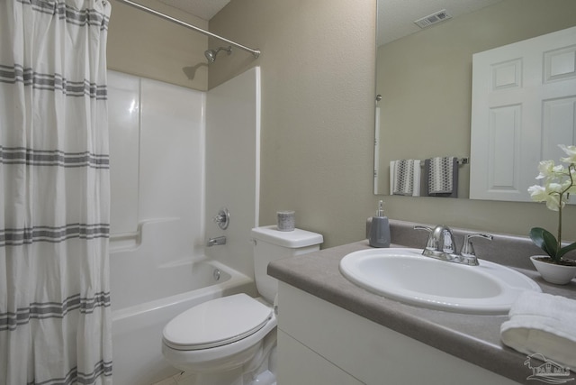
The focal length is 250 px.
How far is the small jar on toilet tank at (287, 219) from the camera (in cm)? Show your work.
Opposite edges: (286, 210), (286, 231)
True span: about 10.8 cm
Span in the image = 231 - 210 = 21 px
Depth = focal length * true span / span in the image = 250 * 10.8 / 21 = 128.6 cm
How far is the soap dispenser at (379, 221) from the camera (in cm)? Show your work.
Opposite edges: (379, 200), (379, 248)
True span: about 17.3 cm
Span in the image = 248 - 200 = 48 px
Depth = focal length * true span / span in the image = 250 * 17.3 / 48 = 90.1 cm
